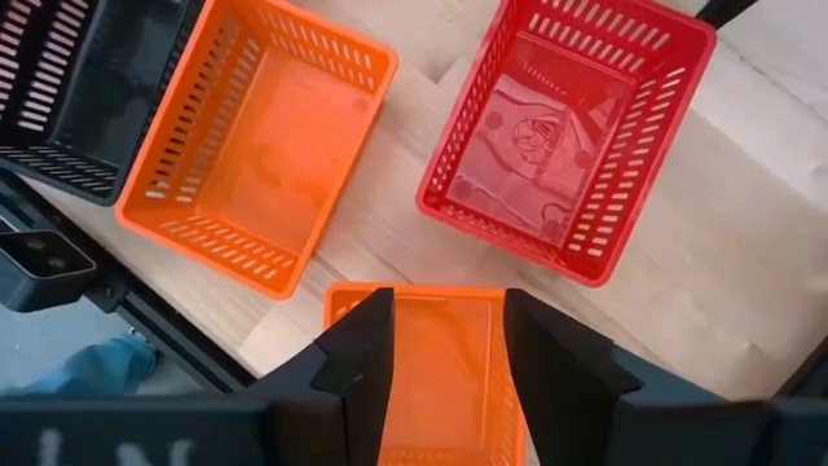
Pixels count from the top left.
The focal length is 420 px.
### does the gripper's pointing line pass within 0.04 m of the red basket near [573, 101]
No

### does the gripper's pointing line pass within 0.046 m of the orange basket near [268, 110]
No

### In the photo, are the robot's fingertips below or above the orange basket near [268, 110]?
Below

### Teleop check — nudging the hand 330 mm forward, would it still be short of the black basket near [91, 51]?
No

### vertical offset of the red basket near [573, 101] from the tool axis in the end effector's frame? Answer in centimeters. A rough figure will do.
4 cm up

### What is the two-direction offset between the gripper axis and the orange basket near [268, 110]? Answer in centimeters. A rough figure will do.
11 cm to the left / 3 cm up

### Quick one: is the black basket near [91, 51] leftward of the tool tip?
Yes

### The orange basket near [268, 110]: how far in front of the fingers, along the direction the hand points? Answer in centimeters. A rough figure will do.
20 cm

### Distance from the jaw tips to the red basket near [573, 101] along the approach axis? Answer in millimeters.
196 mm

